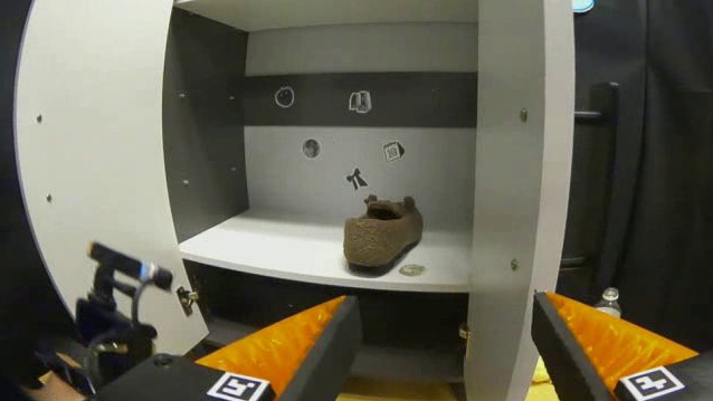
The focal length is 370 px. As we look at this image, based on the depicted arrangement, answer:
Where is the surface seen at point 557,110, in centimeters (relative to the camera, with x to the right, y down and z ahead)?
(8.9, -4.5, 13.7)

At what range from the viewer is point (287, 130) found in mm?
753

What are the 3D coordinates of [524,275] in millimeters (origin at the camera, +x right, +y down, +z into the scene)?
(90, 51, 180)

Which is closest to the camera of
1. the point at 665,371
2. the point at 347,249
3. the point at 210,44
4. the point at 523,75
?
the point at 665,371

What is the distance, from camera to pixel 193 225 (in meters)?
0.62

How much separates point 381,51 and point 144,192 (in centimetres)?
53.4

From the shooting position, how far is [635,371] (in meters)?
0.07

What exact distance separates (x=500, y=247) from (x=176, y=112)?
535 millimetres

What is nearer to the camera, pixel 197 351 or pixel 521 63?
pixel 521 63

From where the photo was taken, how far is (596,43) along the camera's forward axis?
2.648 ft

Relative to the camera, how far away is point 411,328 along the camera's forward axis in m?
0.64

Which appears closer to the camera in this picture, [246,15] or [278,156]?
[246,15]

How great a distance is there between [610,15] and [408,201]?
96.5cm

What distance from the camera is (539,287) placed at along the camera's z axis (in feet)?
0.55

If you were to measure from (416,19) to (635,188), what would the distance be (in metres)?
0.96

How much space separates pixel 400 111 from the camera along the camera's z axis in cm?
69.4

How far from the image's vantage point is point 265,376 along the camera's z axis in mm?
97

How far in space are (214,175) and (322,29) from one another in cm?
40.6

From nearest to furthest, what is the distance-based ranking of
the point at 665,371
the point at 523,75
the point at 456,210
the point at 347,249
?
the point at 665,371 < the point at 523,75 < the point at 347,249 < the point at 456,210

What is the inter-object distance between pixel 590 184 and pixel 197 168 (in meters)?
1.08

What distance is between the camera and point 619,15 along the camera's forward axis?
0.76 metres

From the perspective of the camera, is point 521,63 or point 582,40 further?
point 582,40

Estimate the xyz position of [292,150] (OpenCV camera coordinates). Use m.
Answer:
(-0.142, -0.119, 0.765)
